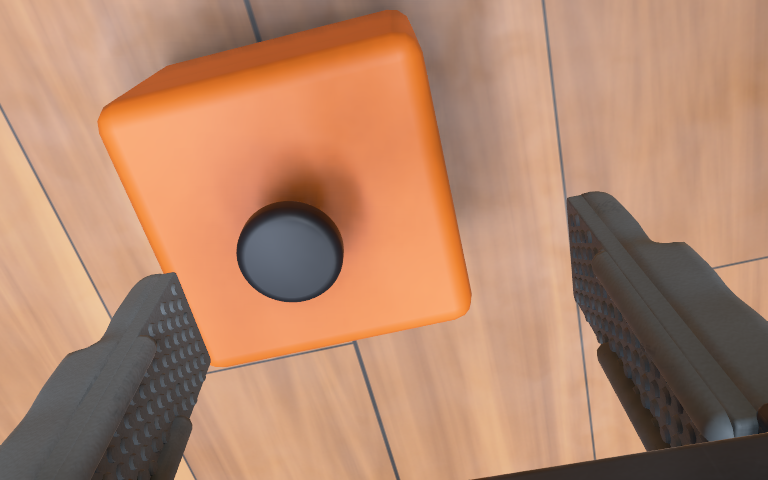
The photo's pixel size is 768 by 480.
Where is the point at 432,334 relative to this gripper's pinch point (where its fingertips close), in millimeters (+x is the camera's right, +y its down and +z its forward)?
(32, 49, 234)

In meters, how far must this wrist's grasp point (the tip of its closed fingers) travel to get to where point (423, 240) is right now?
0.105

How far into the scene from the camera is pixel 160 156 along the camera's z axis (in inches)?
9.37

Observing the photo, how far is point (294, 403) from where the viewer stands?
41.0cm

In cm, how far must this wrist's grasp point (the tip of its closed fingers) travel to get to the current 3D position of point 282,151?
10.3

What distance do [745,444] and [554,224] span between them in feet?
0.987

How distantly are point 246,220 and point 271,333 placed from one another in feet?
0.184

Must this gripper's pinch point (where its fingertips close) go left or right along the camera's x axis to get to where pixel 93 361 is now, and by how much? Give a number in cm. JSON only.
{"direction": "left", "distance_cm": 5.4}

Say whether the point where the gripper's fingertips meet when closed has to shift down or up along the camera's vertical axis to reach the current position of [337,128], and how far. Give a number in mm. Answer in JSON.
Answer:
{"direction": "up", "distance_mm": 53}

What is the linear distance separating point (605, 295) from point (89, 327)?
344 mm

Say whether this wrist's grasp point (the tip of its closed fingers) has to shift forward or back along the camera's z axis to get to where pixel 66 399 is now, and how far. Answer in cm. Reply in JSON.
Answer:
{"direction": "back", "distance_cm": 4.4}

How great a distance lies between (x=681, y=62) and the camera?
31.5 cm

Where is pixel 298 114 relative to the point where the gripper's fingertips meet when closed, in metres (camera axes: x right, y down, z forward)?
(-0.031, -0.058, 0.079)

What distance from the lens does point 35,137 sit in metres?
0.326

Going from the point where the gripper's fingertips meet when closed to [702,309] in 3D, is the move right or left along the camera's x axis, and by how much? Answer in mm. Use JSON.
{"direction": "right", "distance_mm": 51}

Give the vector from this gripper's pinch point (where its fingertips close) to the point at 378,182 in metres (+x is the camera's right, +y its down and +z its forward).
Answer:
(-0.001, -0.034, 0.091)

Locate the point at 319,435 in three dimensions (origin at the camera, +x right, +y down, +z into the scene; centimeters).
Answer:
(-4.4, 13.4, 42.3)

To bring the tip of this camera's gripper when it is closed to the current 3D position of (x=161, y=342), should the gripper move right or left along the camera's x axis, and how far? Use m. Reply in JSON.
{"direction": "left", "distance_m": 0.047}

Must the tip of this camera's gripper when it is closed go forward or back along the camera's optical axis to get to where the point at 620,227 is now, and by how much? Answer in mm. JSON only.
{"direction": "back", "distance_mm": 29}

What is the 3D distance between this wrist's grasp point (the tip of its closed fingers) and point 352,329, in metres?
0.127
